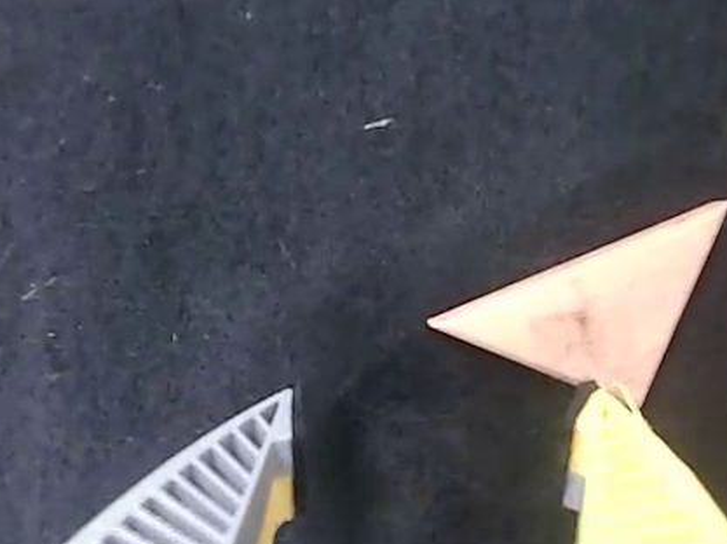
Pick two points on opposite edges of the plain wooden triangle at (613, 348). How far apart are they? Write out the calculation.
Real size ≈ 2.5 cm
Opposite edges: (576, 257), (637, 405)
Size in pixels = √((637 − 576)² + (405 − 257)²) = 160 px
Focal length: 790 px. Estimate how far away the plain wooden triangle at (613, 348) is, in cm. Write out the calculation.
Depth = focal length × real size / size in pixels = 790 × 2.5 / 160 = 12.3 cm
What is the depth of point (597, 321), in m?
0.124
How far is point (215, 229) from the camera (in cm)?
12.7
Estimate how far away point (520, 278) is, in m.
0.126
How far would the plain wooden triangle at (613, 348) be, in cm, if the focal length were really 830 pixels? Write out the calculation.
Depth = focal length × real size / size in pixels = 830 × 2.5 / 160 = 13.0 cm
